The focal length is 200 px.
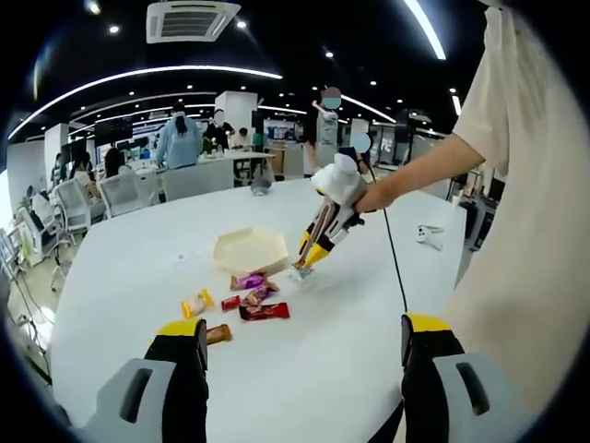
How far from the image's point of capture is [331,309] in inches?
14.66

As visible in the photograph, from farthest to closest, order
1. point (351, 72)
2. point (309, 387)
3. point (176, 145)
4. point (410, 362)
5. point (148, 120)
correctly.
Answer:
point (148, 120) → point (351, 72) → point (176, 145) → point (309, 387) → point (410, 362)

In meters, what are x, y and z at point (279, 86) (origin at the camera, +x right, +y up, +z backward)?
(-0.585, 4.083, -4.551)

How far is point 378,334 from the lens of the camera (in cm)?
31.3

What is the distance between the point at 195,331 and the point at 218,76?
18.495 ft

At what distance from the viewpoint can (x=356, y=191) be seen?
12.18 inches

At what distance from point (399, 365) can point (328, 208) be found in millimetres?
321

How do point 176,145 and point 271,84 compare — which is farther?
point 271,84

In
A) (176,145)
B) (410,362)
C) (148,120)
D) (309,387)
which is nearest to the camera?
(410,362)

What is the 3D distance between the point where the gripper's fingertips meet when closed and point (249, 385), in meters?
0.218

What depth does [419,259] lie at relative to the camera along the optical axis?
0.549 m

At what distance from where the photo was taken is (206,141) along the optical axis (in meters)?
2.669

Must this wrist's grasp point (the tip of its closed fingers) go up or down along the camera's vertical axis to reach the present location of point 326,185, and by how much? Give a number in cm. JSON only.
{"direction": "up", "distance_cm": 11.8}

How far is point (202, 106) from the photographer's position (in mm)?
4967

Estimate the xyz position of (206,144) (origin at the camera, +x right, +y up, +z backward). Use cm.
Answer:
(-150.0, 134.3, -269.2)

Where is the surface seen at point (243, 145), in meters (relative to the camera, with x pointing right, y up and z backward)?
(-1.260, 1.848, -3.985)

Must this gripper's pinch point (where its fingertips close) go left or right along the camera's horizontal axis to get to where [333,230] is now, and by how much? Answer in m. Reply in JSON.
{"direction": "right", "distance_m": 0.060}

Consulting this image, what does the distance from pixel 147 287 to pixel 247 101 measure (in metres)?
5.920

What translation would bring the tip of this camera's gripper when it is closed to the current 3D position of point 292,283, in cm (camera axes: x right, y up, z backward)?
(-1.4, -7.8, -31.5)

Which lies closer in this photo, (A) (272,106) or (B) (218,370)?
(B) (218,370)

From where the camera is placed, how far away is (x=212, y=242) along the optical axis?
1.871 feet

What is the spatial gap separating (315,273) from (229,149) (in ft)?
13.842

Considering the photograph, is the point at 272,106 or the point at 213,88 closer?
the point at 213,88

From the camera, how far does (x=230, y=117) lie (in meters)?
4.662

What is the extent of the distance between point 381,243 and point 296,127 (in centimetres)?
597.7

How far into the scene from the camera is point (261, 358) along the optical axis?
26.3 cm

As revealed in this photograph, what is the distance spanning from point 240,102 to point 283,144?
6.370 ft
